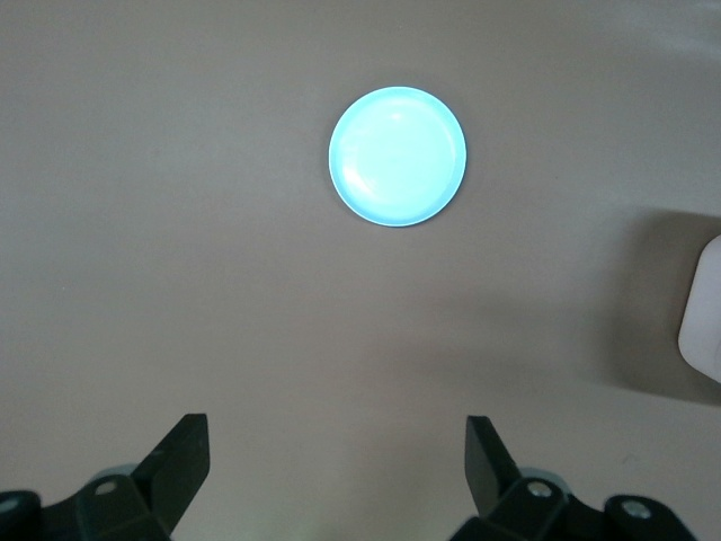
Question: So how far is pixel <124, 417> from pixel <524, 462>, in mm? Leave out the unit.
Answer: 620

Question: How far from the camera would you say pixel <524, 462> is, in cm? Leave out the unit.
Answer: 65

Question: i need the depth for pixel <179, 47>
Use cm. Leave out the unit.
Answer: 61

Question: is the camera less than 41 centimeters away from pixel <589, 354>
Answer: nope

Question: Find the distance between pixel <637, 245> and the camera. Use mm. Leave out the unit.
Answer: 597

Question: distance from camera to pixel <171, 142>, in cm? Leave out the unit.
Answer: 63

